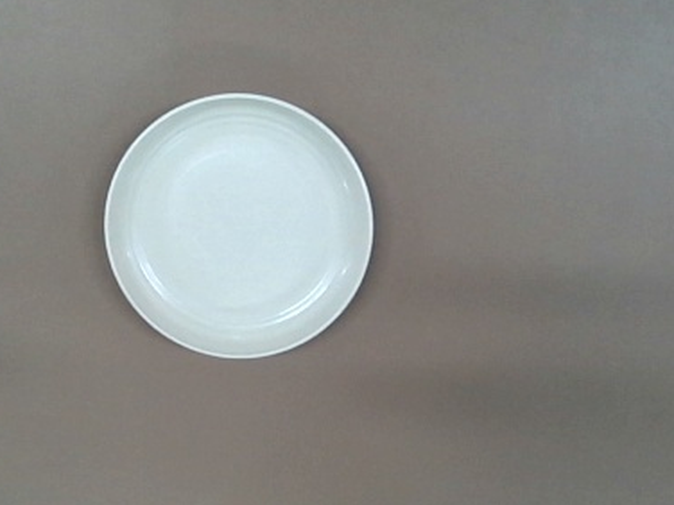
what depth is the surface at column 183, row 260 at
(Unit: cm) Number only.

52.9

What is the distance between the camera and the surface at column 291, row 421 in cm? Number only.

56.8

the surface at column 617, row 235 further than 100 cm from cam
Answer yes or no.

no

